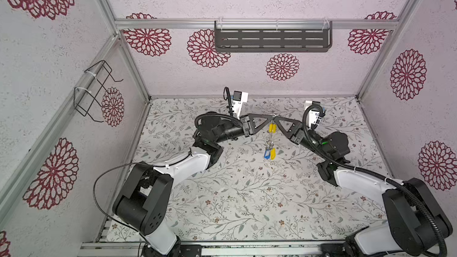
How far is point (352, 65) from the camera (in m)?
1.14
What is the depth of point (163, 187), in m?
0.46
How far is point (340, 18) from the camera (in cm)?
95.2
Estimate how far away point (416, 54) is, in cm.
88.7
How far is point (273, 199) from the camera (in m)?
0.88
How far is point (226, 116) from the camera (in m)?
0.57
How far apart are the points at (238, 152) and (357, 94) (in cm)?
76.5
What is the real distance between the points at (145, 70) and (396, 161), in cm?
127.6
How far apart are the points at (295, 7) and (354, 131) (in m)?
0.63
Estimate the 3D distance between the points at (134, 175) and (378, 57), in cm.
113.5
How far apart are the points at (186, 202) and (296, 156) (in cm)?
50.3
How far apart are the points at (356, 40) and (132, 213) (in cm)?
108.9
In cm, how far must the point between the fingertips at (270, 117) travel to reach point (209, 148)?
22.1
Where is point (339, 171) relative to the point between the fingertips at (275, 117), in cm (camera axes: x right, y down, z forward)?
16.6, 15.0, -10.0
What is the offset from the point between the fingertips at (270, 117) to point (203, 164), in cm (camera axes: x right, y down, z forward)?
-20.0, 13.2, -9.7
